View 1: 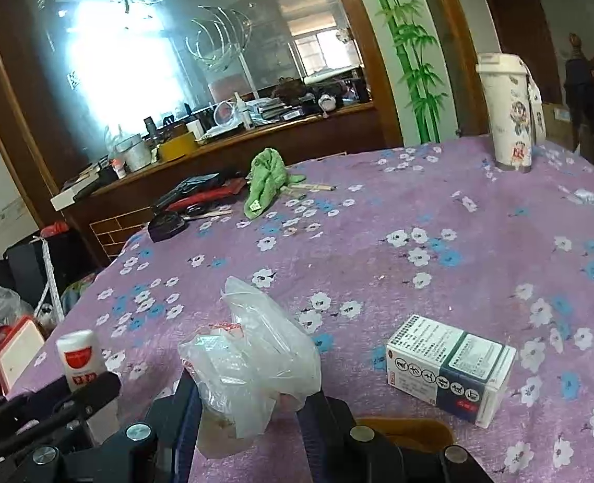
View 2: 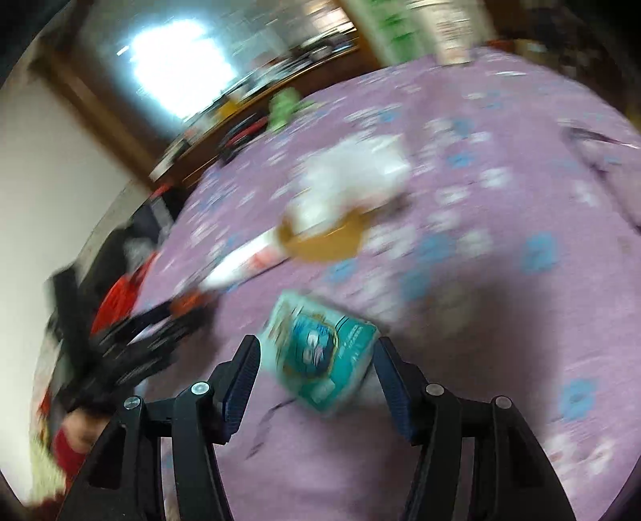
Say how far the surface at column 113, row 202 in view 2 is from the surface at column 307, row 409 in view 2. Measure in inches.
In the real scene, the surface at column 113, row 202 in view 2 and the surface at column 307, row 409 in view 2 are separated by 74.3 in, point to point.
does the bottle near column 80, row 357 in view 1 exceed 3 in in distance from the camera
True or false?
true
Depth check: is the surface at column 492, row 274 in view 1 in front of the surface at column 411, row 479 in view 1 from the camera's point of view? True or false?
false
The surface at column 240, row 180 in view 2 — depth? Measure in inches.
Judging by eye, the surface at column 240, row 180 in view 2 is 16.8 in from the camera.
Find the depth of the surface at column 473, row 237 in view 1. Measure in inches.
Along the camera's viewing axis, the surface at column 473, row 237 in view 1 is 12.0 in out.
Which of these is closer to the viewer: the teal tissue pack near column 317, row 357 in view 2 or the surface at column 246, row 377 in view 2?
Depth-wise, of the teal tissue pack near column 317, row 357 in view 2 and the surface at column 246, row 377 in view 2, the nearer is the surface at column 246, row 377 in view 2.
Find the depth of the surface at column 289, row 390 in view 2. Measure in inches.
The surface at column 289, row 390 in view 2 has a depth from the camera of 5.8 in.
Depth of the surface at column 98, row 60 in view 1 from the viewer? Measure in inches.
The surface at column 98, row 60 in view 1 sits 35.4 in from the camera.
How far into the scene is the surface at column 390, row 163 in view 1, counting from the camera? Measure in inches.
The camera is separated from the surface at column 390, row 163 in view 1 by 22.3 in.
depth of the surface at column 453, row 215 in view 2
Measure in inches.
In camera coordinates, the surface at column 453, row 215 in view 2 has a depth of 6.1 in.
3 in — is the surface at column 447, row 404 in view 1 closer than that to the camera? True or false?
false
